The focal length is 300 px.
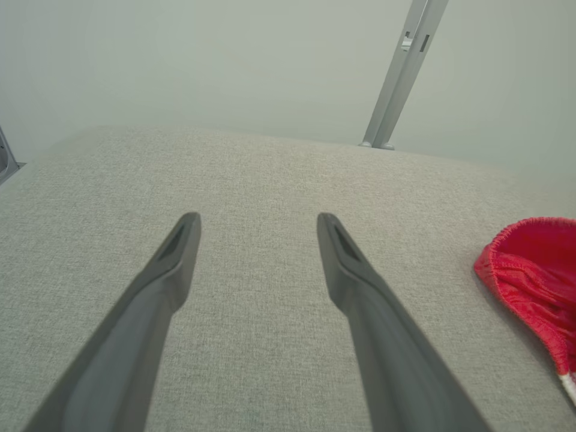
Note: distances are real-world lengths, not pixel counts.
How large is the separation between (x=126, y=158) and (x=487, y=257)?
0.391 metres

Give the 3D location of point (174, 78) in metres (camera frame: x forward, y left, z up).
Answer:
(0.637, 0.260, 0.322)

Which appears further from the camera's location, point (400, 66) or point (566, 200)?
point (400, 66)

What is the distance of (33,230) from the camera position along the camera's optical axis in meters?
0.238

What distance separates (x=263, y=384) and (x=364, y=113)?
2.262ft

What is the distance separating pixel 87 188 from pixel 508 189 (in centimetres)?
53.4

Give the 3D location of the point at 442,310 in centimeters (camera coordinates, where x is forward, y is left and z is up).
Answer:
(24.9, -12.3, -7.5)

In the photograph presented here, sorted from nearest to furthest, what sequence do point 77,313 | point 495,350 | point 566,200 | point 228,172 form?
point 77,313, point 495,350, point 228,172, point 566,200

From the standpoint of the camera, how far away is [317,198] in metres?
0.328

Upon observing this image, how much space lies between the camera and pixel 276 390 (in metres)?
0.185

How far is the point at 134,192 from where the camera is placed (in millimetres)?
292

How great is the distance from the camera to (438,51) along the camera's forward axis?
2.157 feet

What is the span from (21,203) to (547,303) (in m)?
0.495

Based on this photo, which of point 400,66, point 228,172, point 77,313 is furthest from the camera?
point 400,66

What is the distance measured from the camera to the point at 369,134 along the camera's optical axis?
0.777 metres

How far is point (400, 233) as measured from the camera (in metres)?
0.306

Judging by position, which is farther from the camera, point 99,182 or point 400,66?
point 400,66

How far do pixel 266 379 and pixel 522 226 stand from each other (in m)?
0.246

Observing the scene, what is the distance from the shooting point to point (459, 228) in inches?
12.96

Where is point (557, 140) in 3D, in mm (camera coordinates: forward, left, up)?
(833, -721, 204)

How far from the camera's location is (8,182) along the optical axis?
0.984 ft

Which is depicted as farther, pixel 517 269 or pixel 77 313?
pixel 517 269

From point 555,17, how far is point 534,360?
2.482 feet
